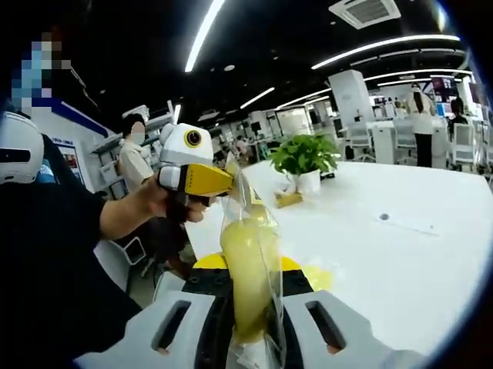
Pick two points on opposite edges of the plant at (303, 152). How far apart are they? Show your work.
Real span ≈ 18.1 cm
Edge pixels: (301, 134), (306, 172)
Span in pixels = √((306 − 301)² + (172 − 134)²) = 38 px
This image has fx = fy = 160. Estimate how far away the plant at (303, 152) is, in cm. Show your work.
Distance = focal length × real span ÷ span in pixels = 160 × 18.1 ÷ 38 = 76.2 cm
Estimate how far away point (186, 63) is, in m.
1.933
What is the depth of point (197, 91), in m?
3.589
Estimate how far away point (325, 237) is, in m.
0.486
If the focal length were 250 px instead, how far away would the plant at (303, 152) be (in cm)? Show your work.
Distance = focal length × real span ÷ span in pixels = 250 × 18.1 ÷ 38 = 119.1 cm
